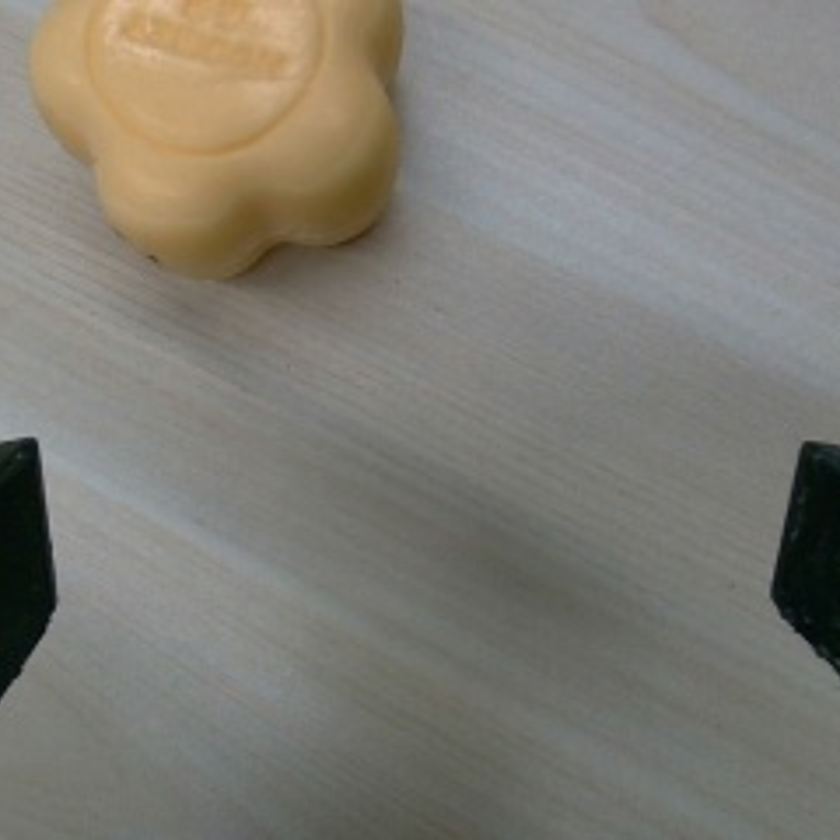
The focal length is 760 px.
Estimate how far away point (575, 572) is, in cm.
14.5
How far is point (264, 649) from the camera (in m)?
0.149
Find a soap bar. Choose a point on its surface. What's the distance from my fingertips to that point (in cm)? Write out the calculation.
Where the fingertips would meet: at (405, 463), depth ≈ 11.2 cm
Soap bar: at (215, 96), depth ≈ 11.9 cm
Forward = object depth - fingertip depth = 11.9 - 11.2 = 0.7 cm
Right of the fingertips ≈ -2.9 cm
Down from the fingertips ≈ -5.7 cm
Straight-line distance = √(forward² + right² + down²) = √(0.7² + (-2.9)² + (-5.7)²) = 6.4 cm
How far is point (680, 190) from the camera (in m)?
0.148
